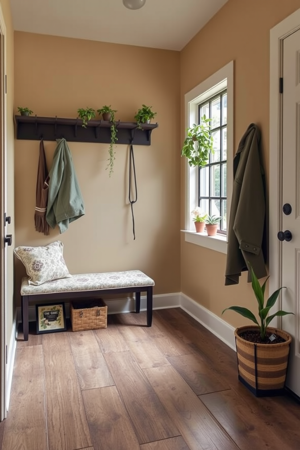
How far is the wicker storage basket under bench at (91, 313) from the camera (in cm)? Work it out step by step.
Endpoints: (70, 315), (107, 315)
Real span ≈ 32.3 cm
Apparent span = 107 − 70 = 37 px
Focal length ≈ 380 px
Distance = focal length × real span / apparent span = 380 × 32.3 / 37 = 331.7 cm
